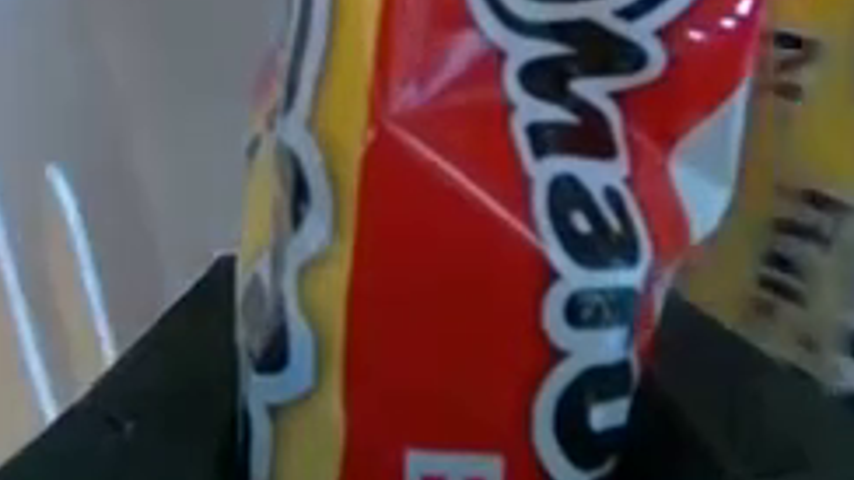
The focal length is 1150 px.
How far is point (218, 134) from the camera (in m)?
0.210
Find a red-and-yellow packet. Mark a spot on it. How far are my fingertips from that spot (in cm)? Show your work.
Where the fingertips would meet: pixel (379, 319), depth ≈ 10.9 cm
Red-and-yellow packet: pixel (512, 155), depth ≈ 6.4 cm
Forward = object depth - fingertip depth = 6.4 - 10.9 = -4.5 cm
Right of the fingertips ≈ 0.3 cm
Down from the fingertips ≈ -1.7 cm
Distance = √(forward² + right² + down²) = √((-4.5)² + 0.3² + (-1.7)²) = 4.8 cm
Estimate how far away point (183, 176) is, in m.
0.211
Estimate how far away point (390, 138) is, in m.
0.065
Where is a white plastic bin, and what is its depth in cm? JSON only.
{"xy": [68, 120], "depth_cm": 20.9}
